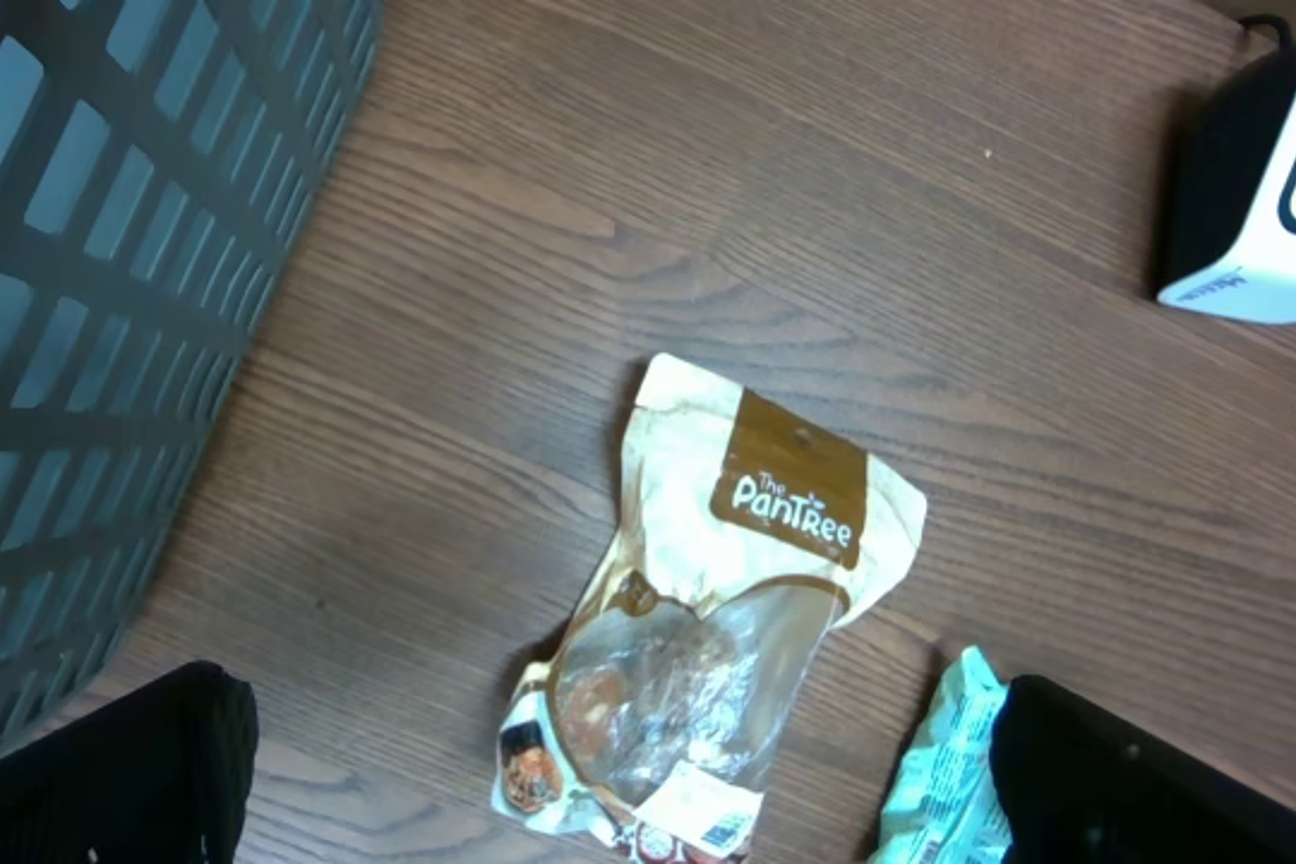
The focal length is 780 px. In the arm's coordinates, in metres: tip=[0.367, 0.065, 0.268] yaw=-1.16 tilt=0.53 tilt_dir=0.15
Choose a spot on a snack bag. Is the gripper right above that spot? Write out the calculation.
Snack bag: at (771, 519)
Going straight down, the gripper lands at: (525, 536)
Error right in the image ≈ 0.101 m
Error up in the image ≈ 0.012 m
Image right, in the arm's axes = (cos(yaw), sin(yaw)) = (cos(-1.16), sin(-1.16)) = (0.399, -0.917)
Image up, in the arm's axes = (-sin(yaw), cos(yaw)) = (0.917, 0.399)
Move = error right · image right + error up · image up = 0.101 · (0.399, -0.917) + 0.012 · (0.917, 0.399) = (0.051, -0.088) m
Goal = tip + move = (0.367, 0.065) + (0.051, -0.088) = (0.418, -0.023) m
Distance to move = √(0.051² + (-0.088)²) = 0.102 m
Lined up (within 0.02 m)? 0.102 ≥ 0.02, so no
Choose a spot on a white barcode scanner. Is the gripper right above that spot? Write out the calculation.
White barcode scanner: at (1273, 238)
Going straight down, the gripper lands at: (525, 536)
Error right in the image ≈ 0.334 m
Error up in the image ≈ 0.141 m
Image right, in the arm's axes = (cos(yaw), sin(yaw)) = (cos(-1.16), sin(-1.16)) = (0.399, -0.917)
Image up, in the arm's axes = (-sin(yaw), cos(yaw)) = (0.917, 0.399)
Move = error right · image right + error up · image up = 0.334 · (0.399, -0.917) + 0.141 · (0.917, 0.399) = (0.263, -0.250) m
Goal = tip + move = (0.367, 0.065) + (0.263, -0.250) = (0.630, -0.185) m
Distance to move = √(0.263² + (-0.250)²) = 0.363 m
Lined up (within 0.02 m)? 0.363 ≥ 0.02, so no
